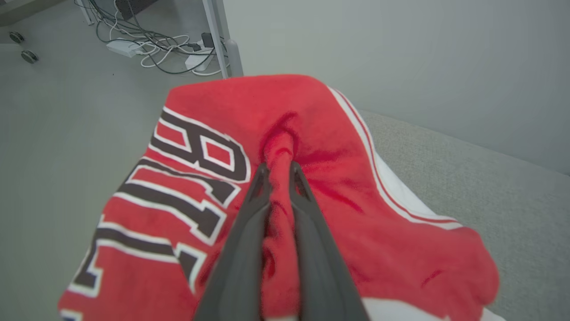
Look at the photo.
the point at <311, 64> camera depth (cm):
59.4
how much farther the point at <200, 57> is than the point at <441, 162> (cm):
77.1
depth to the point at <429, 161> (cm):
25.4
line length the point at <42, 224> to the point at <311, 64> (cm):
93.0
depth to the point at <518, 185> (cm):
23.1
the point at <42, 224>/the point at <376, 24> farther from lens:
point at <42, 224>
